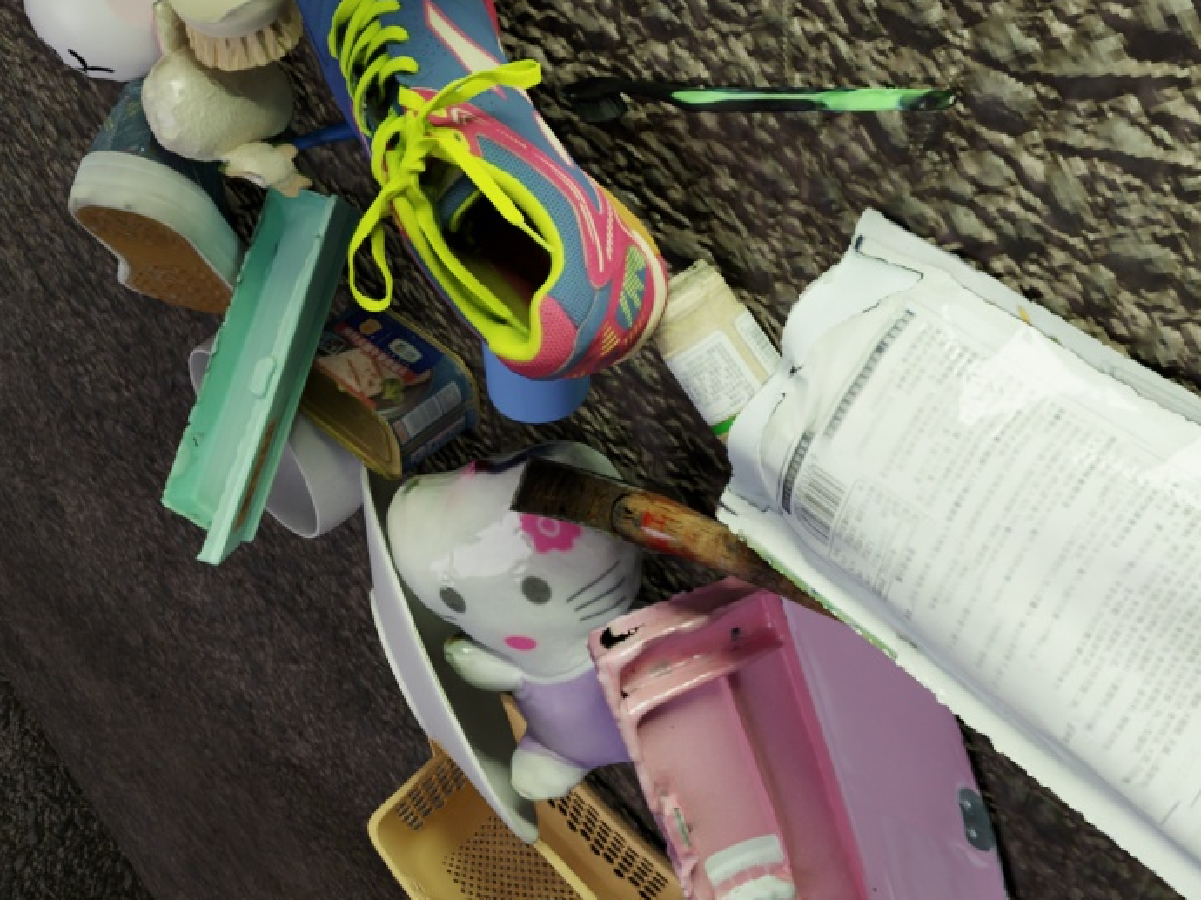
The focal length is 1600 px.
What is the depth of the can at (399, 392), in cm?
85.7
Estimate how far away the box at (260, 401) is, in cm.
81.3
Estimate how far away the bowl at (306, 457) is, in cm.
95.1
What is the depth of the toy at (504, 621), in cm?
79.9
